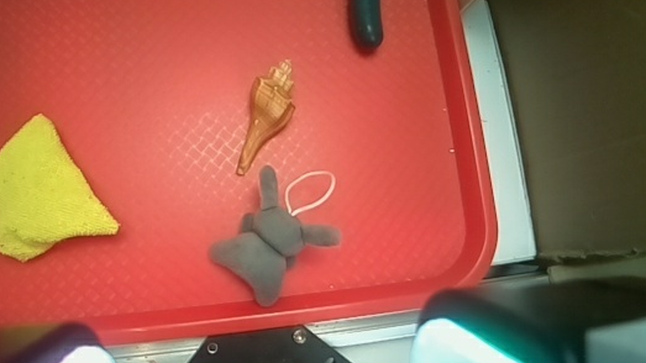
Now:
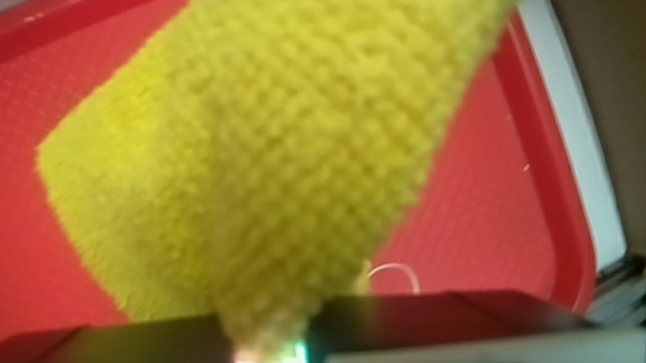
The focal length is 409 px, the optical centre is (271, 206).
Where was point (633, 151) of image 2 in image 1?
[544, 161]
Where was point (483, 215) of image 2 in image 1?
[411, 176]
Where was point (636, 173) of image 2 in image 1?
[546, 180]
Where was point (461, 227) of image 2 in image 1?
[390, 179]
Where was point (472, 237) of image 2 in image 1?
[398, 190]
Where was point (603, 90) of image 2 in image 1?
[527, 110]
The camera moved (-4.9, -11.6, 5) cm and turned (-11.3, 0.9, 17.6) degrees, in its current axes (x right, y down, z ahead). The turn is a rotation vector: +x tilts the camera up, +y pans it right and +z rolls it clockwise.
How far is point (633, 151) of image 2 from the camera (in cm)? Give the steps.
Match in image 1: (544, 161)
Lens distortion: too large to triangulate
Depth: about 23.0 cm
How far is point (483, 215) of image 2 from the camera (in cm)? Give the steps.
Match in image 1: (411, 176)
Lens distortion: small
Without the rotation = (411, 176) rotated by (11.3, -0.9, -17.6) degrees = (381, 52)
Parallax in y = 52 - 215 = -163 px
Pixels from centre = 52 - 206 = -154 px
Depth = (focal length * move down - pixels from centre * move ahead) / parallax = (409 * (-11.6) - (-154) * 5) / (-163) = (-4744.4 - (-770)) / (-163) = -3974.4 / (-163) = 24.4 cm
